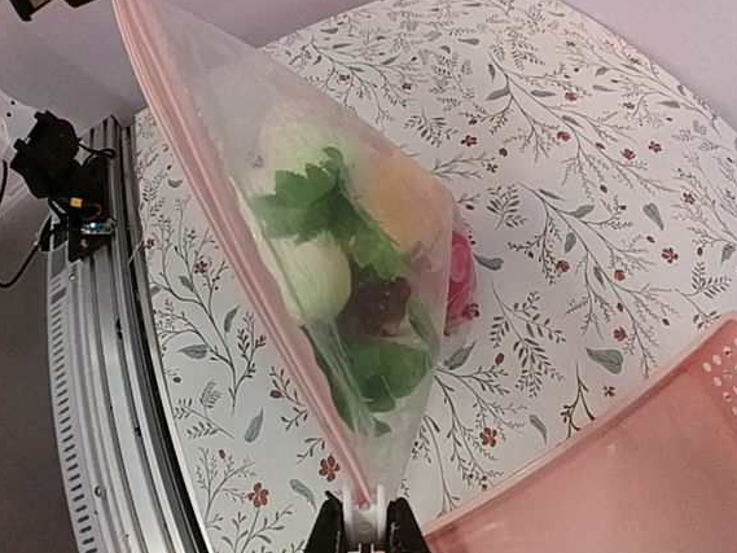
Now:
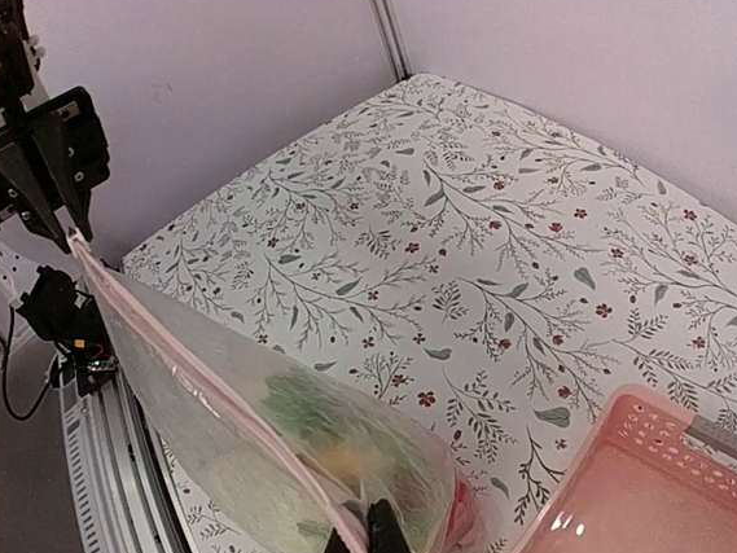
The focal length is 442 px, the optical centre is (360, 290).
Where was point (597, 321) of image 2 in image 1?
[662, 265]
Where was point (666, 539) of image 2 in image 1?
[695, 519]
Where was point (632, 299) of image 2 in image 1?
[699, 252]
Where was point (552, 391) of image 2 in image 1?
[607, 330]
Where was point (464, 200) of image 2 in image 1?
[531, 102]
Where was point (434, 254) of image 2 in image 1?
[493, 152]
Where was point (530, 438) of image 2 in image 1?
[578, 377]
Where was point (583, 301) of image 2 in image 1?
[650, 239]
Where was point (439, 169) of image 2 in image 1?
[506, 65]
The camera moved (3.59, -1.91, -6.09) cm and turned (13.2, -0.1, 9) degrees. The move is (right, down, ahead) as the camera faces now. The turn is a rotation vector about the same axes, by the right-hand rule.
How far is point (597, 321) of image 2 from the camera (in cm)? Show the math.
Match in image 1: (662, 265)
Lens distortion: too large to triangulate
Depth by eye ≈ 39.5 cm
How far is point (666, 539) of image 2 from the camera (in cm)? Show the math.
Match in image 1: (695, 519)
Lens distortion: too large to triangulate
Depth by eye ≈ 25.4 cm
